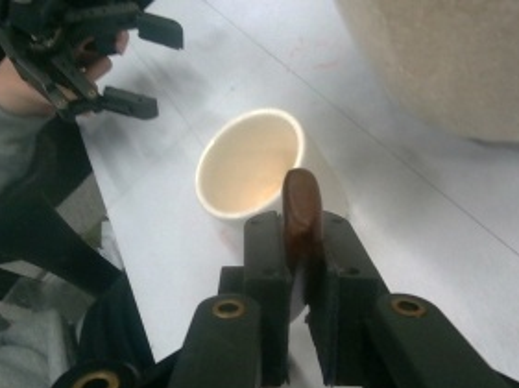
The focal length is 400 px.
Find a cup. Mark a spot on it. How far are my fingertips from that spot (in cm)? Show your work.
Where the fingertips would meet: pixel (289, 244), depth ≈ 11.2 cm
Cup: pixel (259, 146), depth ≈ 22.6 cm
Ahead = object depth - fingertip depth = 22.6 - 11.2 = 11.4 cm
Right of the fingertips ≈ -0.8 cm
Down from the fingertips ≈ -4.8 cm
Straight-line distance = √(ahead² + right² + down²) = √(11.4² + (-0.8)² + (-4.8)²) = 12.4 cm
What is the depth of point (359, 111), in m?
0.26
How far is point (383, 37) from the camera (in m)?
0.16
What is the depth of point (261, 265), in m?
0.08
